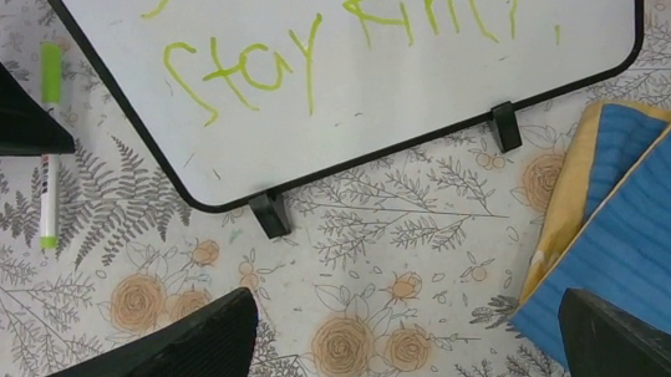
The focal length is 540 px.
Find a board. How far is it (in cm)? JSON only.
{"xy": [293, 50], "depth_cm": 29.0}
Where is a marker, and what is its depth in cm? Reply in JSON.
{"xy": [50, 50], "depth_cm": 42.4}
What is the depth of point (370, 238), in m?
0.355
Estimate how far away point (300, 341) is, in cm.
34.3
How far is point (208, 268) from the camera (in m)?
0.363
